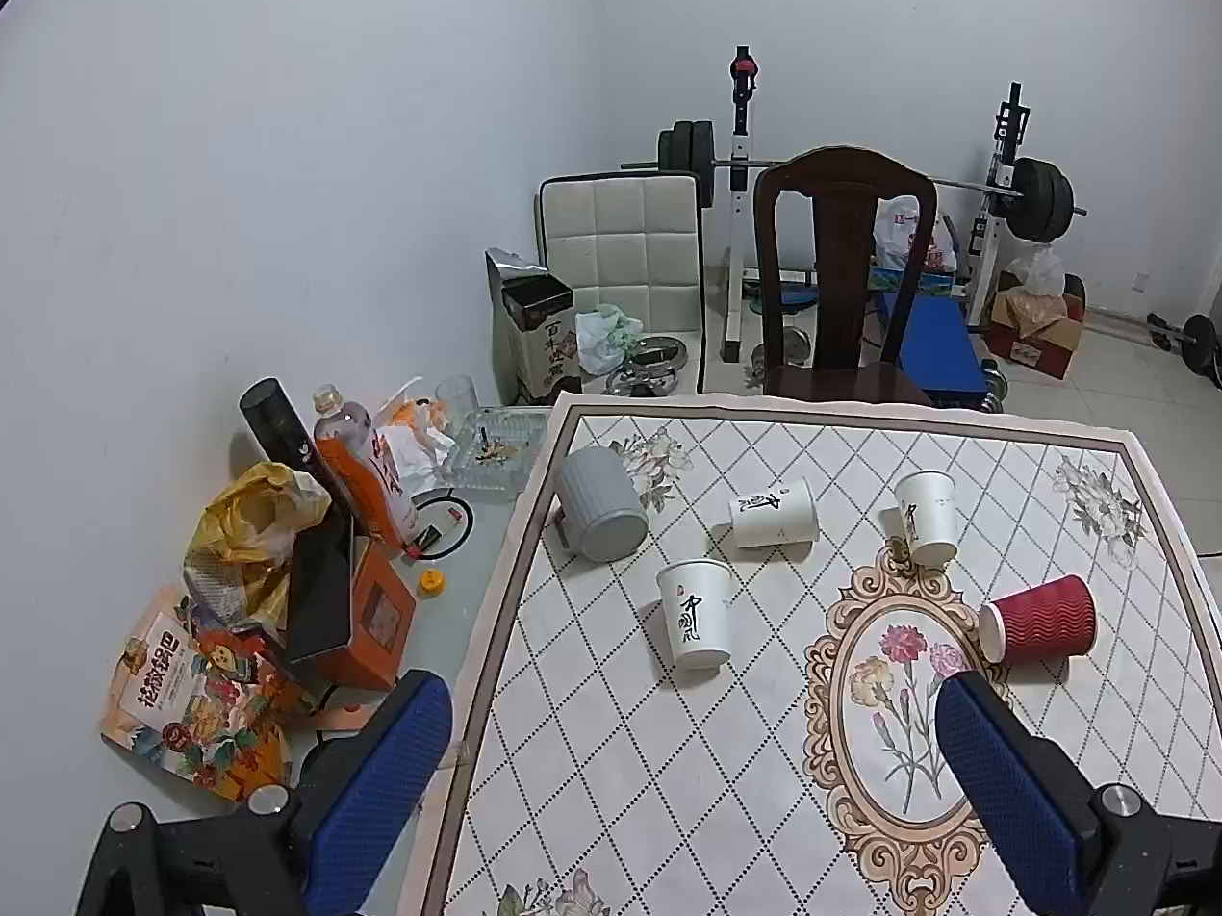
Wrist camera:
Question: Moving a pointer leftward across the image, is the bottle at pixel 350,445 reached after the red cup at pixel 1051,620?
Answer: Yes.

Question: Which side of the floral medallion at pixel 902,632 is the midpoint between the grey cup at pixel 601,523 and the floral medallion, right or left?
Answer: Left.

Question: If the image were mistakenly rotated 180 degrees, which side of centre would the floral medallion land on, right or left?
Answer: Left.

